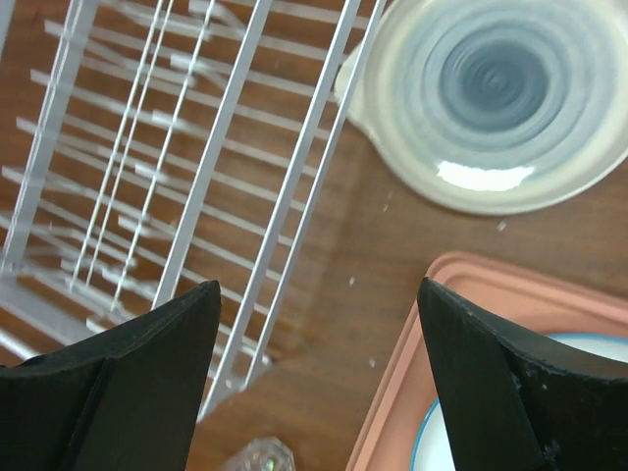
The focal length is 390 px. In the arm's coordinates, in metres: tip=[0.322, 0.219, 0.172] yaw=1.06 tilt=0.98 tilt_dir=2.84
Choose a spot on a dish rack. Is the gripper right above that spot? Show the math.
Dish rack: pixel (175, 97)
Going straight down, the gripper lands at: (381, 278)
Gap right in the picture ≈ -0.186 m
Gap up in the picture ≈ 0.165 m
Picture right, in the arm's axes = (cos(yaw), sin(yaw)) = (cos(1.06), sin(1.06)) = (0.489, 0.872)
Picture up, in the arm's axes = (-sin(yaw), cos(yaw)) = (-0.872, 0.489)
Move = gap right × picture right + gap up × picture up = -0.186 × (0.489, 0.872) + 0.165 × (-0.872, 0.489) = (-0.235, -0.082) m
Target = tip + move = (0.322, 0.219) + (-0.235, -0.082) = (0.087, 0.137) m
Distance to move = √((-0.235)² + (-0.082)²) = 0.249 m
Lined up (within 0.02 m)? 0.249 ≥ 0.02, so no
